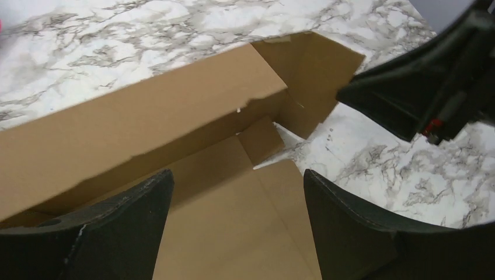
[request] Determine the axial distance between the fingertips and the box at (184, 122). (Unit: m) Reply in plain English.
[reply] About 0.045 m along the axis.
[request] What's the horizontal offset of the box at (184, 122) from the tool tip in this view? (Unit: m) Reply in plain English.
[reply] 0.038 m to the left to line up with the box at (184, 122).
